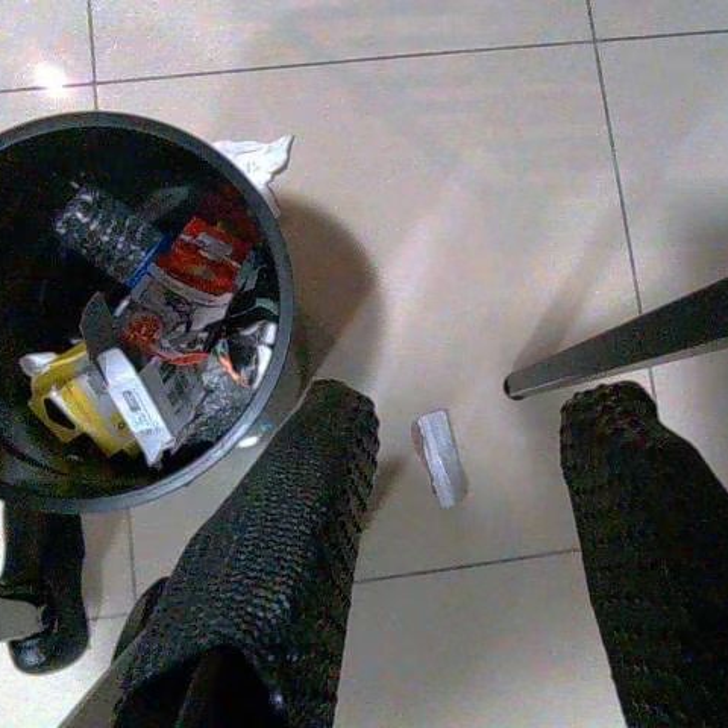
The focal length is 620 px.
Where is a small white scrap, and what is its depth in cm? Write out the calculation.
Position in the image: (439, 455)
Opposite edges: (427, 413), (452, 506)
Size in the image = √((452 − 427)² + (506 − 413)²) = 96 px
Actual size ≈ 9.6 cm
Depth = focal length × actual size ÷ size in the image = 620 × 9.6 ÷ 96 = 62.0 cm
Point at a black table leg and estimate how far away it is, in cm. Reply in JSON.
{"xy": [715, 319], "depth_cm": 22.1}
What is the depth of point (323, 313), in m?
0.62
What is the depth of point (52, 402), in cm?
47.3
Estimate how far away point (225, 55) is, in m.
0.64
